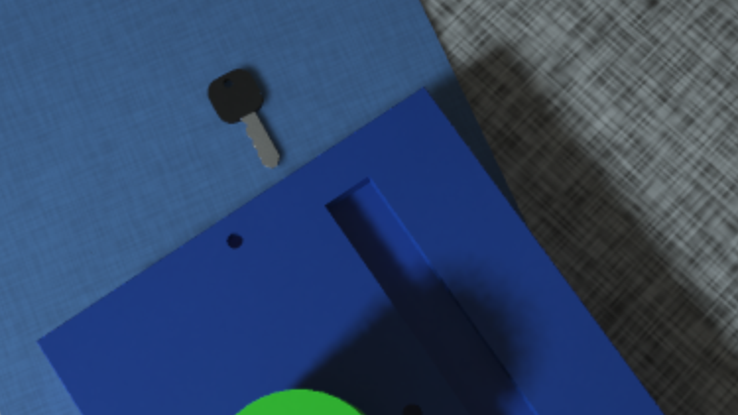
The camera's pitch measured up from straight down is 14°.
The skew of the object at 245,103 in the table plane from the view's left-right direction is 61°.
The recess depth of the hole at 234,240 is 0.5 centimetres.
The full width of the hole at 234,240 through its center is 0.6 centimetres.
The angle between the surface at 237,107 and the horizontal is 1°.
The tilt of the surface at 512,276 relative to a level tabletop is 0°.
